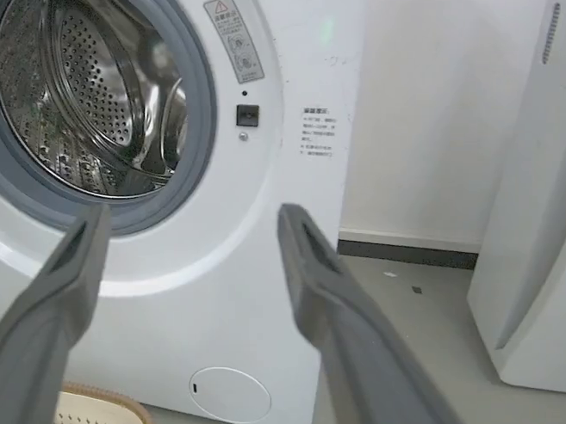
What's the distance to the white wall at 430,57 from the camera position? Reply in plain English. Depth: 85.1 cm.
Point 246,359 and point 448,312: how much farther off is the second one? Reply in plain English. About 37.6 cm.
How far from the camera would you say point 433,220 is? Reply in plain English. Approximately 100.8 cm.
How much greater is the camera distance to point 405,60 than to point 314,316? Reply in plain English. Looks like 76.5 cm.
